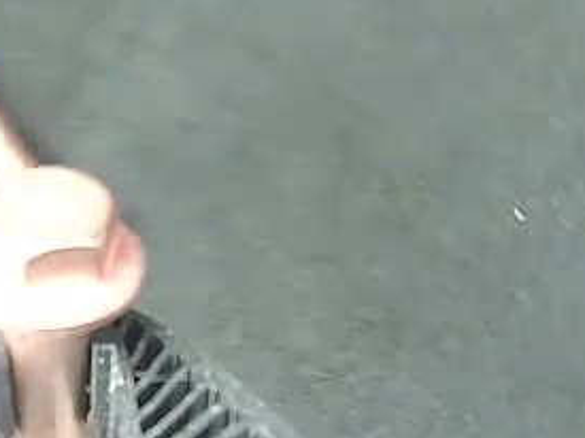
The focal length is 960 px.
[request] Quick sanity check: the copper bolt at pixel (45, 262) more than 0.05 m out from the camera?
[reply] yep
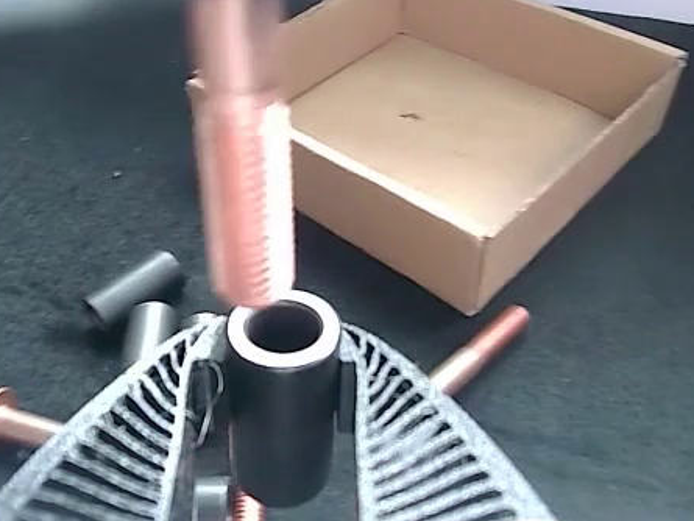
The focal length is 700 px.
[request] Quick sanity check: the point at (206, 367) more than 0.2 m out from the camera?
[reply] nope
